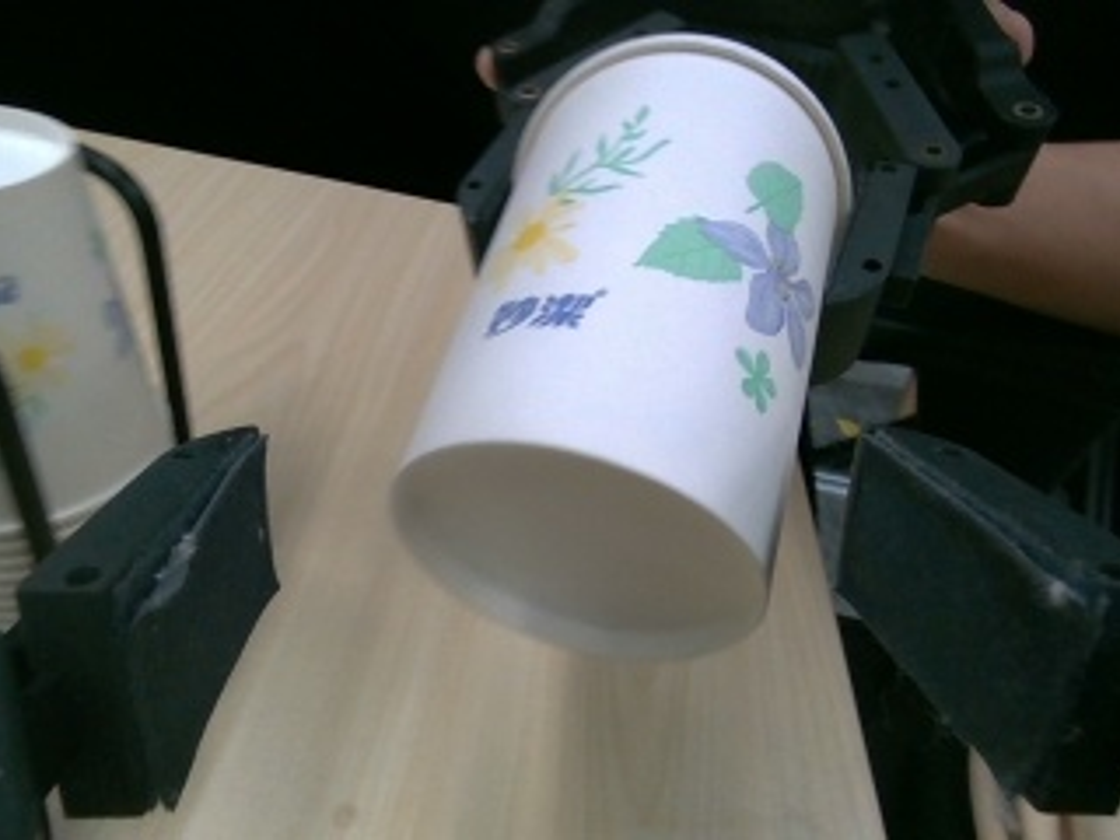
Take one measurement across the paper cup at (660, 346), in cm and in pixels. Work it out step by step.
Actual size ≈ 5.3 cm
Opposite edges: (470, 307), (806, 377)
Apparent size = sqrt((806 - 470)^2 + (377 - 307)^2) = 343 px
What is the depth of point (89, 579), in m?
0.067
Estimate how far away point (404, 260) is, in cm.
44.7
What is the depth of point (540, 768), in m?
0.220
